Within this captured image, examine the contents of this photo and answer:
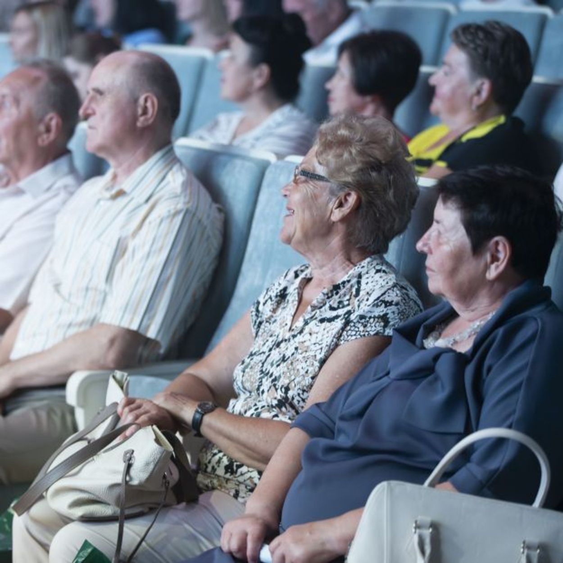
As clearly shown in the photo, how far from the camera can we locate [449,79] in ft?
22.8

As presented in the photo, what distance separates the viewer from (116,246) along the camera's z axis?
5.24 m

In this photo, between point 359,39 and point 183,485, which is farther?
point 359,39

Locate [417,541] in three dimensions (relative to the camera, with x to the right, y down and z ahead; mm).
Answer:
(182, 349, 2891)

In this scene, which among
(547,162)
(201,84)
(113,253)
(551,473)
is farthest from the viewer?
(201,84)

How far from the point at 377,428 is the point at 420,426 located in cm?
12

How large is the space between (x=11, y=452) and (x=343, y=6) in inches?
238

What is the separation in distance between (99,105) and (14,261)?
57cm

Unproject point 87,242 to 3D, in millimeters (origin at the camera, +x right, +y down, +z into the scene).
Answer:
(-485, -96, 5394)

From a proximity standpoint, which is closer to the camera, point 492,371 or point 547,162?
point 492,371

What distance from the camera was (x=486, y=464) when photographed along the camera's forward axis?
315 cm

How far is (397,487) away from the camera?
2.90 metres

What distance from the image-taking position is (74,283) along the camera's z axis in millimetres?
5371

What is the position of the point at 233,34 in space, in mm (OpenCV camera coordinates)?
(-187, -975, 8491)

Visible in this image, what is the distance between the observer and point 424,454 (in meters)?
3.34

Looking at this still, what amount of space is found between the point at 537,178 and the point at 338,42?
701cm

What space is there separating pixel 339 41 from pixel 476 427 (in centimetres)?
734

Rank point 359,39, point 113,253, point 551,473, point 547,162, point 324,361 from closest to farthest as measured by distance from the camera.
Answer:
point 551,473
point 324,361
point 113,253
point 547,162
point 359,39

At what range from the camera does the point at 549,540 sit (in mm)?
2859

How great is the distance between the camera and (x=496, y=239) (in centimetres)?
346

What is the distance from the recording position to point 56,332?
17.6 feet

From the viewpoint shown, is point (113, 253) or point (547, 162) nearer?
point (113, 253)

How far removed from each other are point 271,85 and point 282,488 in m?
4.75
